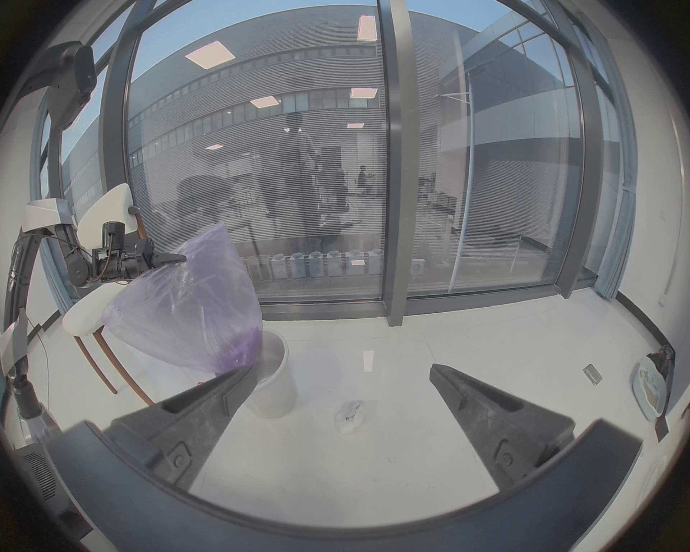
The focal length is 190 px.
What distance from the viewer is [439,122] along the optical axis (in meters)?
0.609

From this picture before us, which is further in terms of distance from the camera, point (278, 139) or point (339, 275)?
point (339, 275)

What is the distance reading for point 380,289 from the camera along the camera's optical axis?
3.215 ft

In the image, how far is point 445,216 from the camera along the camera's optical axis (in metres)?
0.814

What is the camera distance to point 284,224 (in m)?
0.807

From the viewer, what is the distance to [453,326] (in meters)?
0.872

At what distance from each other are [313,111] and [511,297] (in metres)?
1.559

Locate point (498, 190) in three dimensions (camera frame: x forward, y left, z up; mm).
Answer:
(741, -802, 449)

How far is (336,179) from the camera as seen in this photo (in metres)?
0.718

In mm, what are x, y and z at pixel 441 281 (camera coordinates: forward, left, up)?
(989, -551, -28)

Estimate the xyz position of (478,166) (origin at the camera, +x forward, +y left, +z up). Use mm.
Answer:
(691, -643, 532)

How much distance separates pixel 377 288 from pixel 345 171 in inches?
23.17

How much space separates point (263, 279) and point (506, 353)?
1278 millimetres

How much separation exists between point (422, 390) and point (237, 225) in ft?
3.453

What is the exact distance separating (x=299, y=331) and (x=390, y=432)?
23.00 inches

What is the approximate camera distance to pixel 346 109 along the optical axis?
0.590 meters

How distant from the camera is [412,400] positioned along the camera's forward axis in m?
0.550

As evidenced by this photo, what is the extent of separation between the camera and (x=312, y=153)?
0.667 metres

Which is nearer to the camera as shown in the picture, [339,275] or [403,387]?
[403,387]

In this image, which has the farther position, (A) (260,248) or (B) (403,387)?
(A) (260,248)

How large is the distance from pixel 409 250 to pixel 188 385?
3.498 ft
